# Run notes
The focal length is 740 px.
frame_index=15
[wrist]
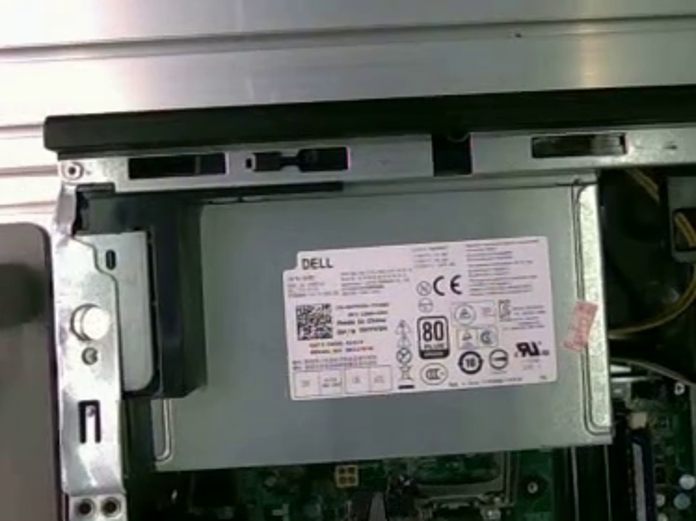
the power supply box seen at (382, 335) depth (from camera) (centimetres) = 21.4
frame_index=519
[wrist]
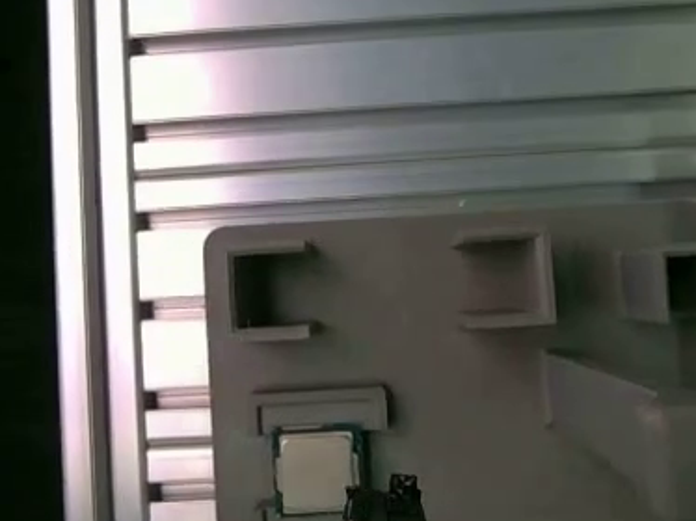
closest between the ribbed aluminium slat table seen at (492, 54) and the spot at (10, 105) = ribbed aluminium slat table seen at (492, 54)
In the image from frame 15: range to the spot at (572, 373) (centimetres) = 21.5
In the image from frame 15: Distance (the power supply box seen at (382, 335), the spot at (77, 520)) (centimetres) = 9.6
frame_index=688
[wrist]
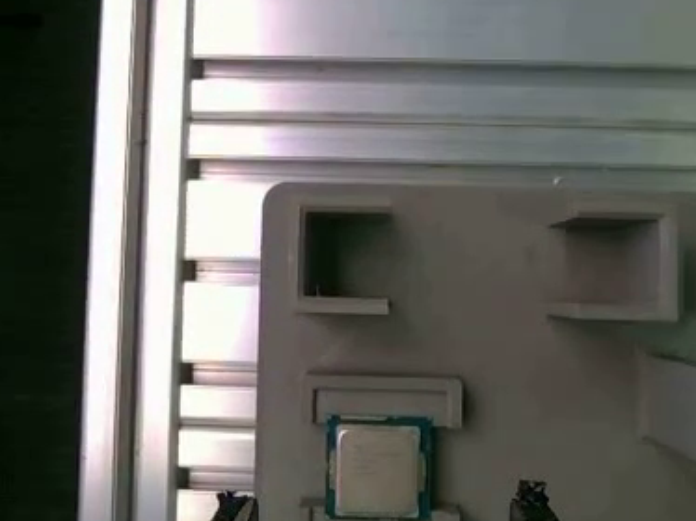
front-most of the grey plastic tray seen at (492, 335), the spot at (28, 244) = grey plastic tray seen at (492, 335)
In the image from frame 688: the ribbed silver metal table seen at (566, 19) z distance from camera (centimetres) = 28.6
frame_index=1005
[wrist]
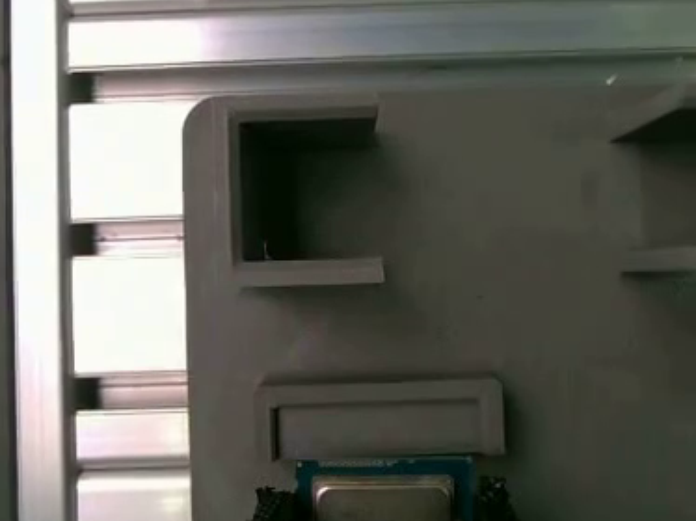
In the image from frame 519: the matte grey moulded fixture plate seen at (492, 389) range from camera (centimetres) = 31.9
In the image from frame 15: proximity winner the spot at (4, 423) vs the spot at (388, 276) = spot at (388, 276)
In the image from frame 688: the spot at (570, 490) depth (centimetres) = 27.7
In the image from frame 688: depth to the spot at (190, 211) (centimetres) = 28.9
